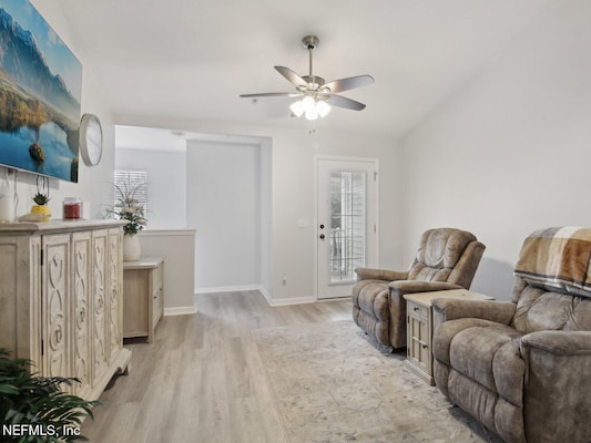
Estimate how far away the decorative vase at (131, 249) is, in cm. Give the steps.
Edges: (132, 234), (132, 261)
Real size ≈ 28.8 cm
Size in the image = 261 - 234 = 27 px
Focal length ≈ 320 px
Distance = focal length * real size / size in the image = 320 * 28.8 / 27 = 341.3 cm
